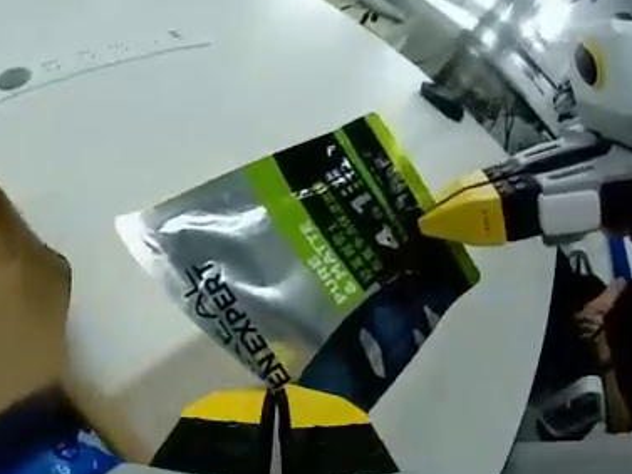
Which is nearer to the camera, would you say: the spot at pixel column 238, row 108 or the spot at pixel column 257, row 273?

spot at pixel column 257, row 273

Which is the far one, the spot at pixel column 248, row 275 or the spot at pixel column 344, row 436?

spot at pixel column 248, row 275

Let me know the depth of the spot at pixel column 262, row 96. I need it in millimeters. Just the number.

369

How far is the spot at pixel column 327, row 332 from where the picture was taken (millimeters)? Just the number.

142

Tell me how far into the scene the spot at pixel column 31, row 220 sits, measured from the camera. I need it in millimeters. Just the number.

186

